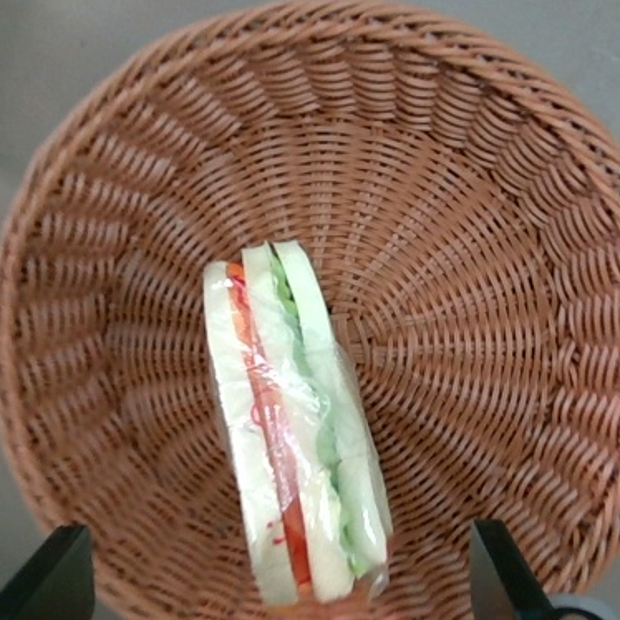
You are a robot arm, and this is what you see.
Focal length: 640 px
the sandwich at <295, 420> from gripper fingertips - 6.9 cm.
